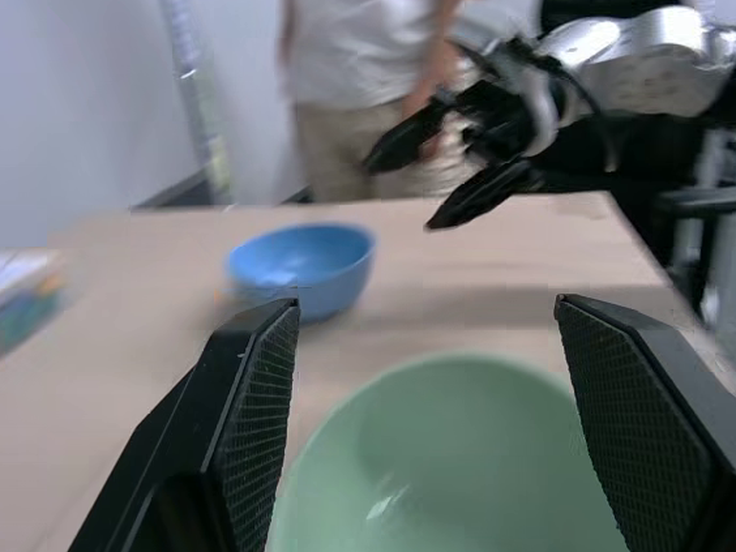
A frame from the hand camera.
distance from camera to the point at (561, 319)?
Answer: ~10.2 centimetres
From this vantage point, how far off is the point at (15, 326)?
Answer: ~47.6 centimetres
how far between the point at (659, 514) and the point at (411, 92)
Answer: ~90.4 centimetres
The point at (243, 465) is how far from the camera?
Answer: ~6.6 centimetres
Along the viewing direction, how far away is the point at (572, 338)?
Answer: ~9.6 centimetres
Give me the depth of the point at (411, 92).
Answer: ~89.7 centimetres
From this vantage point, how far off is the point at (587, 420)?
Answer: ~8.8 centimetres
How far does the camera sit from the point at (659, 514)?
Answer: ~6.5 centimetres
